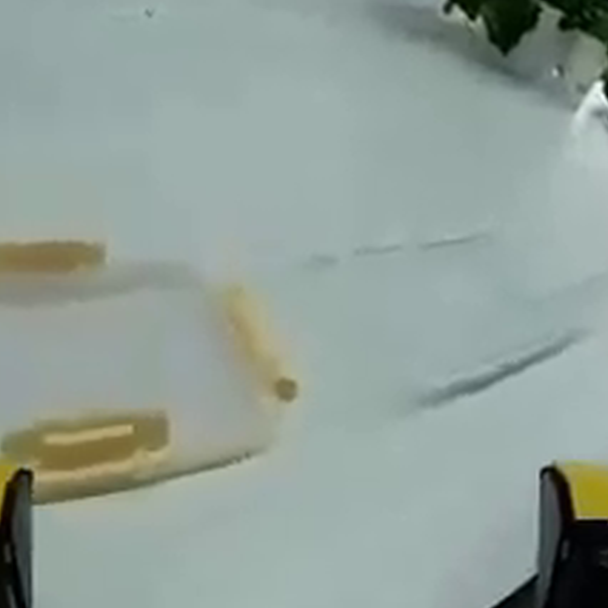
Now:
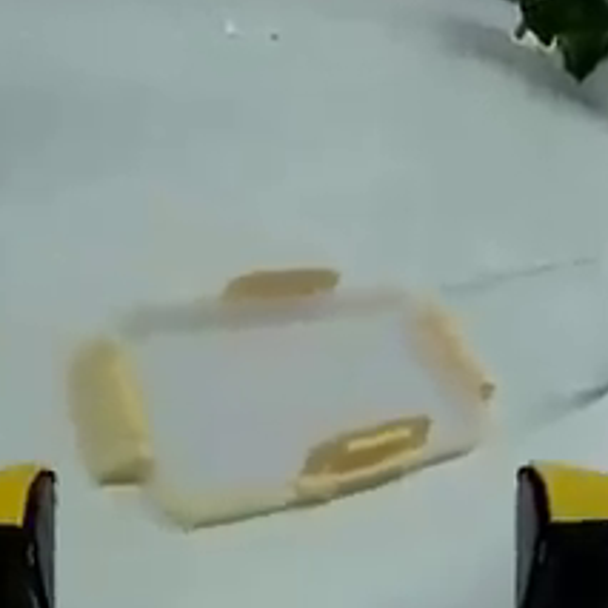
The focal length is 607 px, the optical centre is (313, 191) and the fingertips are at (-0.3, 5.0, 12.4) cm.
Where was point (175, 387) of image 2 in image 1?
out of view
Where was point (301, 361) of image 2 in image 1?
[58, 343]
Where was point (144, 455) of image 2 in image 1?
out of view
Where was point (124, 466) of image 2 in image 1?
out of view
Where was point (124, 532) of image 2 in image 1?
out of view
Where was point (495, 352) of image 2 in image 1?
[318, 339]
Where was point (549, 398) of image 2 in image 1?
[410, 390]
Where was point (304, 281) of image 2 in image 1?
[60, 255]
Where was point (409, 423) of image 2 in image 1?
[131, 420]
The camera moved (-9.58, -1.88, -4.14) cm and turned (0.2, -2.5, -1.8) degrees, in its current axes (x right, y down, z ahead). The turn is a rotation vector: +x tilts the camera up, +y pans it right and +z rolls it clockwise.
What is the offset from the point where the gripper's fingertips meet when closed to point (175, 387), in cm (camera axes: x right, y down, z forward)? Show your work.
In image 1: out of view, so can't triangulate
Depth by eye ≈ 25.2 cm
Right of the camera ≈ -6.0 cm
Down from the camera ≈ 8.6 cm
From the fingertips = (right, down, depth) - fingertips = (-6.0, 8.6, 25.2) - (-0.3, 5.0, 12.4) = (-5.7, 3.6, 12.8) cm
Would closing now pinch that exact spot? no
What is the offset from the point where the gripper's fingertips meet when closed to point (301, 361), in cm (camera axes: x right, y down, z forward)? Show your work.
In image 1: (58, 343)
Lens distortion: too large to triangulate
Depth by eye ≈ 29.1 cm
Right of the camera ≈ -0.6 cm
Down from the camera ≈ 8.4 cm
From the fingertips = (right, down, depth) - fingertips = (-0.6, 8.4, 29.1) - (-0.3, 5.0, 12.4) = (-0.3, 3.4, 16.7) cm
Would closing now pinch that exact spot? no
